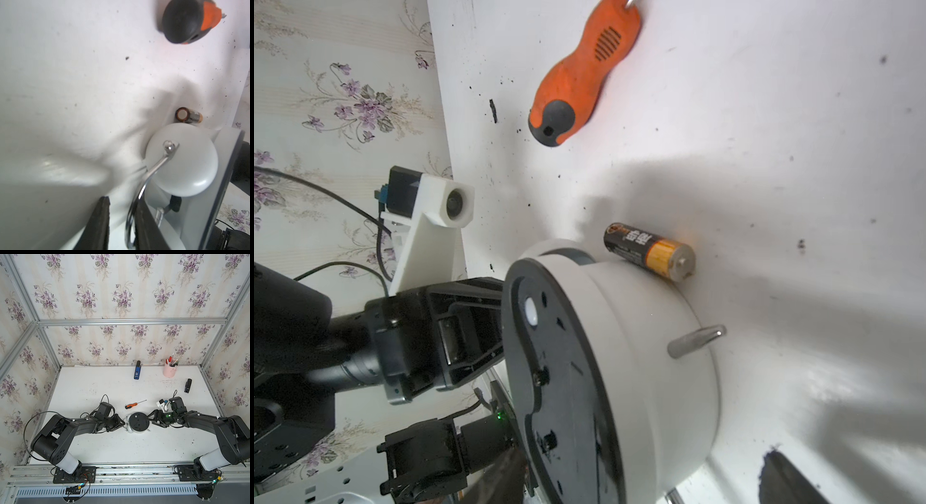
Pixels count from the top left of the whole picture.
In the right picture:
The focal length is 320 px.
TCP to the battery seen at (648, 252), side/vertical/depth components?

right by 0.004 m, up by 0.041 m, forward by 0.060 m

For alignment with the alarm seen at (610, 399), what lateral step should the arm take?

left by 0.008 m

